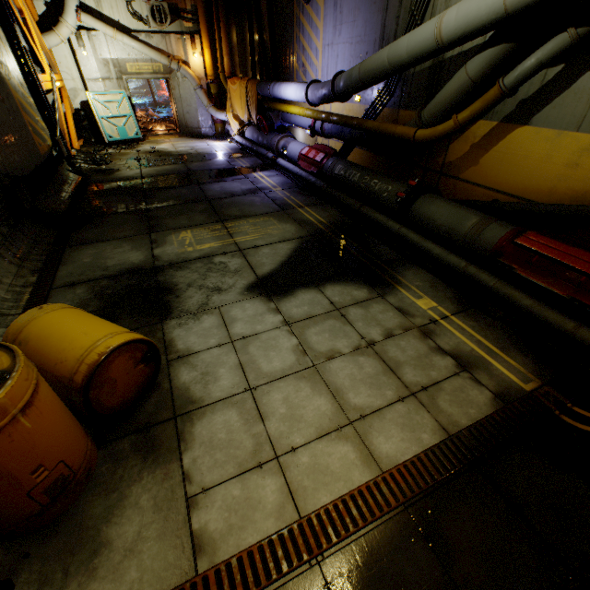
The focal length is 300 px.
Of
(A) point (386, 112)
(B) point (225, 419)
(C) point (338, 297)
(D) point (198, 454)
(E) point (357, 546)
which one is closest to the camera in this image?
(E) point (357, 546)

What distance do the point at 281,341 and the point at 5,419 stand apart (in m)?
2.45

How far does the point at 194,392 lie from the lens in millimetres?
3057

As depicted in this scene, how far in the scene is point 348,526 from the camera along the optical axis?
6.99 ft

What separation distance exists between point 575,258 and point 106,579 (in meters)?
5.52

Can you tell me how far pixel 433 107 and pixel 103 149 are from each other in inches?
520

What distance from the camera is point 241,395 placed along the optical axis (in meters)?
3.02

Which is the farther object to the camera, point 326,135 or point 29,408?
point 326,135

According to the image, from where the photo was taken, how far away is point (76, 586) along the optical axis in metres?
1.90

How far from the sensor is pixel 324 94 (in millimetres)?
7434

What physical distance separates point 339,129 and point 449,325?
6.47m

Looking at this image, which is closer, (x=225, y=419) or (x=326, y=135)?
(x=225, y=419)

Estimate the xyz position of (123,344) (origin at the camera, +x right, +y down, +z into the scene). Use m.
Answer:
(-1.49, 0.43, 2.58)

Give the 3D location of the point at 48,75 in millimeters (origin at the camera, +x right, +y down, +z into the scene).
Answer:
(-8790, -7837, 10516)

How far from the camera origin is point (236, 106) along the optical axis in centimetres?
1366

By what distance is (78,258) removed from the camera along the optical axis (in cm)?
529

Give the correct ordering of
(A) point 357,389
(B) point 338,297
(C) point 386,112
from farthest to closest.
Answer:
(C) point 386,112, (B) point 338,297, (A) point 357,389

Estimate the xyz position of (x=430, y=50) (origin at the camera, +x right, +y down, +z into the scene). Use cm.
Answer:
(213, -387, 466)

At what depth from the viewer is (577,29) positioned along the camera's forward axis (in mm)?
3549

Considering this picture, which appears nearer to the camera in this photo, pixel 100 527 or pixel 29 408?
pixel 29 408

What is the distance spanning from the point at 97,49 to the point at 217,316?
1536cm

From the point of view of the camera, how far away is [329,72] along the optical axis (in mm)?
8953

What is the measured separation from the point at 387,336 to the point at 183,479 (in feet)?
8.60
